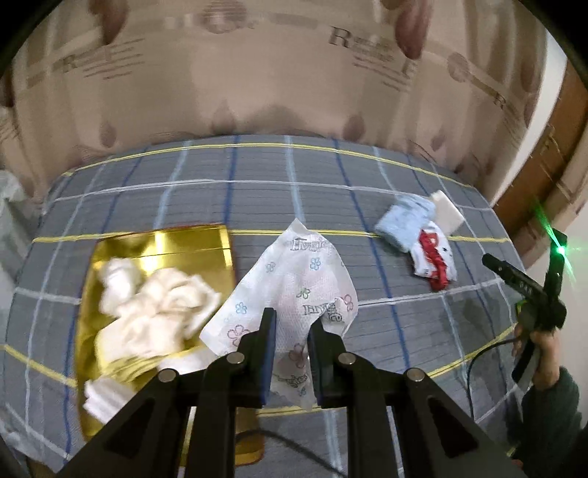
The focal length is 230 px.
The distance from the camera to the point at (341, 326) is 12.3 cm.
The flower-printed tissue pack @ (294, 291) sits 11.9 cm from the camera.
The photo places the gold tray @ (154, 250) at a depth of 24.2 cm.
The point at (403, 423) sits 4.9 cm from the camera.
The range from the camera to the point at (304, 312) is 11.4 cm.
